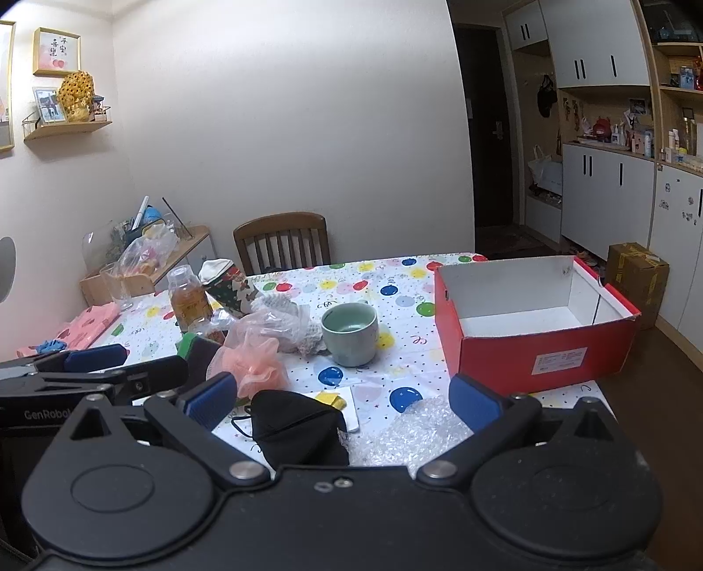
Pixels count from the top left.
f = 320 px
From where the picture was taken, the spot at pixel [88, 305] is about 95.5 centimeters away.
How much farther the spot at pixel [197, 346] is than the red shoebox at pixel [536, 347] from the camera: 9.3 centimeters.
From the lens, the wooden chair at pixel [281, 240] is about 150.5 centimeters away.
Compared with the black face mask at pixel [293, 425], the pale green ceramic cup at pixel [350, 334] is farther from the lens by 7.1 centimeters.
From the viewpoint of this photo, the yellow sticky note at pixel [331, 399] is 42.9 centimeters away.
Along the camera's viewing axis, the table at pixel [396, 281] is 74.3 centimeters out.
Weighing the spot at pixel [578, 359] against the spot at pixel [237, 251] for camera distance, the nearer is the spot at pixel [578, 359].
